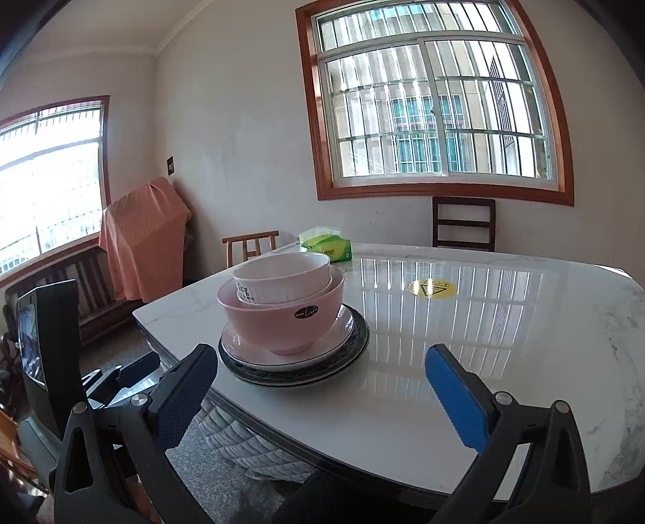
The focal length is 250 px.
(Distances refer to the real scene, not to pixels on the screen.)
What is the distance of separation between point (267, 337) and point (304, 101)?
5.298 ft

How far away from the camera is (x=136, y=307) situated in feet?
6.140

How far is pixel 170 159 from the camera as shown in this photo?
87.68 inches

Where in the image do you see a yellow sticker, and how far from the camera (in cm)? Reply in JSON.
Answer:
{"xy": [431, 288], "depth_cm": 46.4}

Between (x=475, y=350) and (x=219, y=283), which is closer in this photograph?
(x=475, y=350)

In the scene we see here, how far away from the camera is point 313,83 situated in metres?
1.246

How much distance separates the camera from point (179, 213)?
2.051 meters

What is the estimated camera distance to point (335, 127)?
57.94 inches

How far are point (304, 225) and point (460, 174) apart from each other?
1.047m

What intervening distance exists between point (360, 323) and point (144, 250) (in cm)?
219.4

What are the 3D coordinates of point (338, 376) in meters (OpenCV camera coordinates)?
(0.019, 0.118, 0.270)

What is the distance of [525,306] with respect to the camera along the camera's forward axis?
0.332 m

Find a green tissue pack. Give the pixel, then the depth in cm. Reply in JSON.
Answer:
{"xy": [327, 244], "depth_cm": 68.3}

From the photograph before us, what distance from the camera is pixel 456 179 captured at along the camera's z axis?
1.134m

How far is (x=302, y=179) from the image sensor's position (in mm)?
1542

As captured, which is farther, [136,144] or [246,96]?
[136,144]

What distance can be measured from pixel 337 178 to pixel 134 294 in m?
2.058

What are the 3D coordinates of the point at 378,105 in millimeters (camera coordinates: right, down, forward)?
(364, -1083, 1298)

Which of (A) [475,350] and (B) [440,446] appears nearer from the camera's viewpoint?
(B) [440,446]
